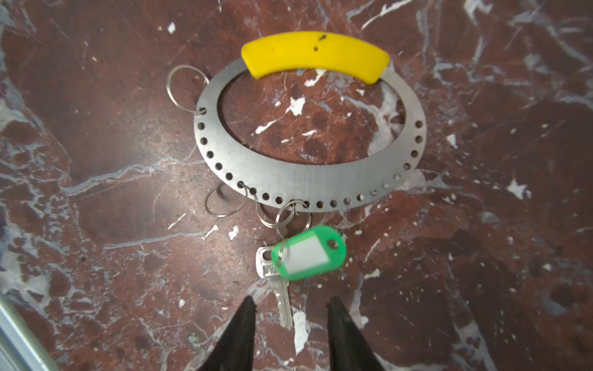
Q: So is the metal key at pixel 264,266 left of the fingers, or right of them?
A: left
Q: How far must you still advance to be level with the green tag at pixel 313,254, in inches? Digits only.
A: 1.1
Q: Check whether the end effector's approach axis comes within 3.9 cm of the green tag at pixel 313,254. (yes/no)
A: Yes.
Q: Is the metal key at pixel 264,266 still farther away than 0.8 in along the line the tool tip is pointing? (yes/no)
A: Yes.
